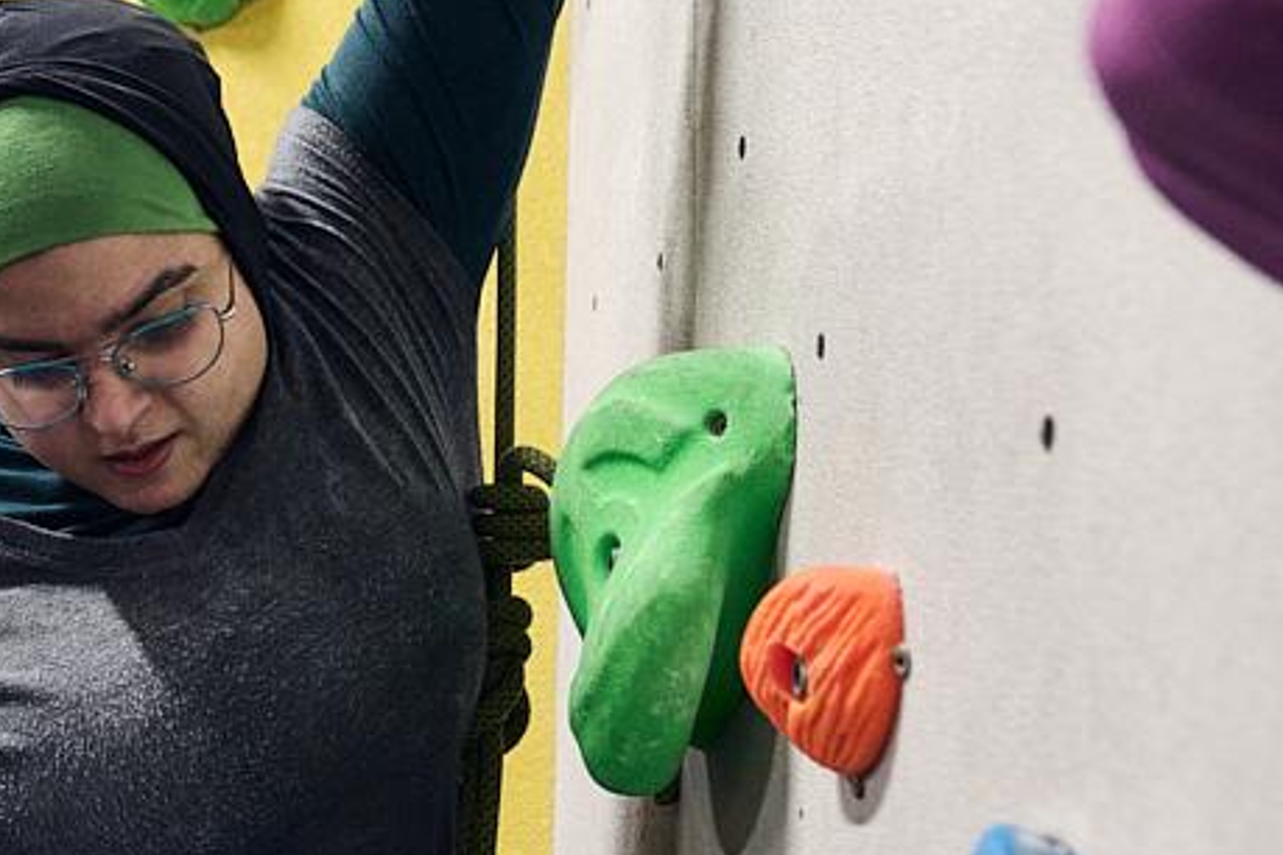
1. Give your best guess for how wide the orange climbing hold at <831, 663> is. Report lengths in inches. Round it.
4 inches
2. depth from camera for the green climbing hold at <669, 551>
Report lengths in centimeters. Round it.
219 centimeters
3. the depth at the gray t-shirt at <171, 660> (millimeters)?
2303 millimeters
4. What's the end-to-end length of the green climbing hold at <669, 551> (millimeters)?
223 millimeters
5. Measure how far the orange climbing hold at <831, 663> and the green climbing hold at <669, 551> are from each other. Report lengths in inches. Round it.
6 inches
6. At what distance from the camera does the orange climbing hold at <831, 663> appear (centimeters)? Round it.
204 centimeters
